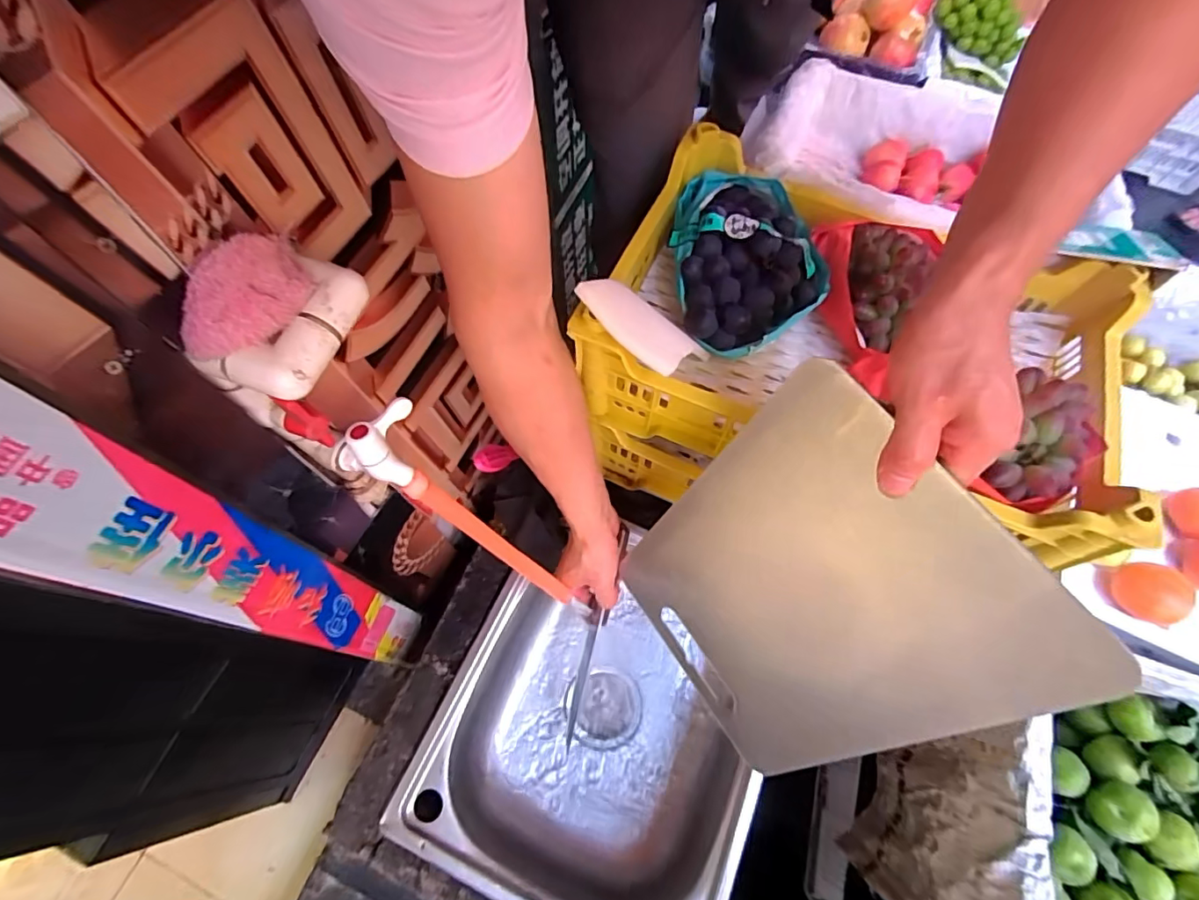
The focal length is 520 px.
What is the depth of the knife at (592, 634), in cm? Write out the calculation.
Opposite edges: (626, 526), (565, 743)
Physical span across the line of sight ≈ 26.8 cm
Span in pixels = sqrt((626 - 565)^2 + (743 - 526)^2) = 225 px
Depth = focal length * physical span / span in pixels = 520 * 26.8 / 225 = 61.9 cm
